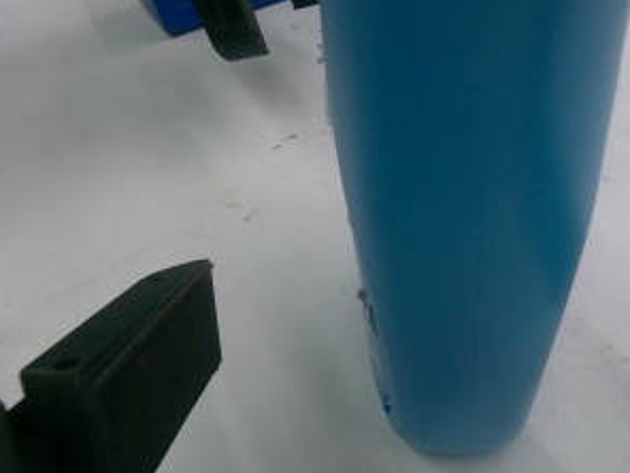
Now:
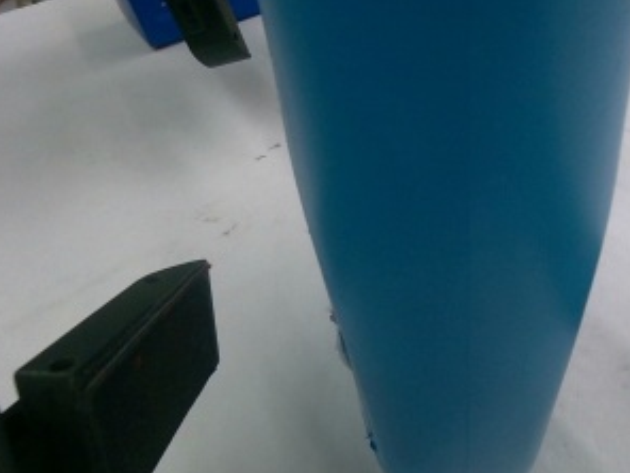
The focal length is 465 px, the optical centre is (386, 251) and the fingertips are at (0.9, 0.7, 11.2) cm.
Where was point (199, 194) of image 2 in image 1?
[219, 181]
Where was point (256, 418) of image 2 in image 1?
[274, 391]
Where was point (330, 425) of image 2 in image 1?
[340, 398]
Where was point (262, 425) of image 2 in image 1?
[279, 396]
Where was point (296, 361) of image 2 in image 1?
[310, 340]
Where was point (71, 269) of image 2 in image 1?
[101, 249]
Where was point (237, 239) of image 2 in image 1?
[258, 224]
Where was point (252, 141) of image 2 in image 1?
[268, 131]
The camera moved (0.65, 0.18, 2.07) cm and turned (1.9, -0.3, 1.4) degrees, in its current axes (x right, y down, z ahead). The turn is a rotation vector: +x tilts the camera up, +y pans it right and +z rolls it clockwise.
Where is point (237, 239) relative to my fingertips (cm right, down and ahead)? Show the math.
Match in image 1: (258, 224)
Lens distortion: small
With the camera's turn undone = (258, 224) rotated by (-1.9, 0.3, -1.4) degrees = (260, 243)
Shift in x = 260 - 237 = 23 px
Pixels from centre = 260 - 386 = -126 px
Depth = (focal length * move right - pixels from centre * move ahead) / shift = (465 * 0.65 - (-126) * 2.07) / 23 = (302.25 - (-260.82)) / 23 = 563.07 / 23 = 24.5 cm
Right of the camera = (x - centre x) * depth / focal length = (237 - 386) * 24.5 / 465 = -7.9 cm
Down from the camera = (y - centre y) * depth / focal length = (239 - 251) * 24.5 / 465 = -0.6 cm
Offset = (right, down, depth) - fingertips = (-7.9, -0.6, 24.5) - (0.9, 0.7, 11.2) = (-8.8, -1.3, 13.3) cm
Would closing now pinch that exact spot? no
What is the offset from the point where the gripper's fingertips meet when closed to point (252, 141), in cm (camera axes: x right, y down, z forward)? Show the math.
Match in image 1: (268, 131)
Lens distortion: small
With the camera's turn undone = (268, 131) rotated by (-1.9, 0.3, -1.4) degrees = (269, 150)
Shift in x = 269 - 252 = 17 px
Pixels from centre = 269 - 386 = -117 px
Depth = (focal length * move right - pixels from centre * move ahead) / shift = (465 * 0.65 - (-117) * 2.07) / 17 = (302.25 - (-242.19)) / 17 = 544.44 / 17 = 32.0 cm
Right of the camera = (x - centre x) * depth / focal length = (252 - 386) * 32.0 / 465 = -9.2 cm
Down from the camera = (y - centre y) * depth / focal length = (141 - 251) * 32.0 / 465 = -7.6 cm
Offset = (right, down, depth) - fingertips = (-9.2, -7.6, 32.0) - (0.9, 0.7, 11.2) = (-10.1, -8.3, 20.8) cm
Would closing now pinch that exact spot? no
